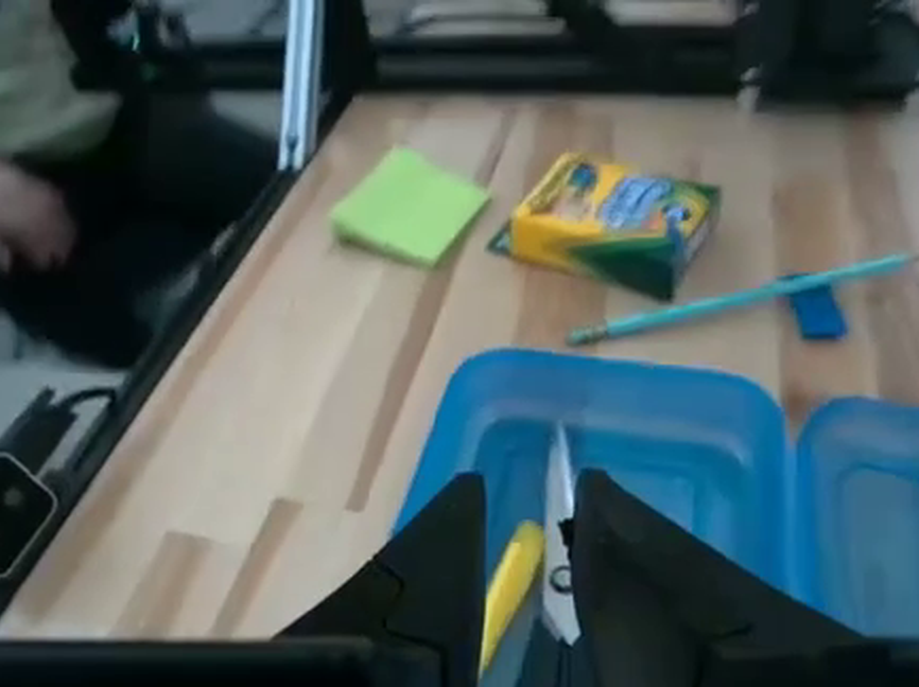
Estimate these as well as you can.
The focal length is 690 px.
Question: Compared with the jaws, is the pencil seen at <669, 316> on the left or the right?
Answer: right

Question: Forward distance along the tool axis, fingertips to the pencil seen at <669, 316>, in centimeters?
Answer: around 25.2 centimeters

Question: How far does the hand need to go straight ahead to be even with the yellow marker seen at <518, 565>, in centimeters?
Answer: around 13.3 centimeters

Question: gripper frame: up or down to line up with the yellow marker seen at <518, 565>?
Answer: down

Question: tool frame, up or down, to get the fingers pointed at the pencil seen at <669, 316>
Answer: down

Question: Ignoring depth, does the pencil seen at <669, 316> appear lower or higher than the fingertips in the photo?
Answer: higher

